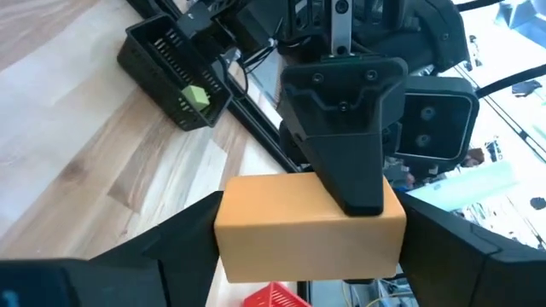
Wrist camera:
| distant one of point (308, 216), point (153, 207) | Point (153, 207). |
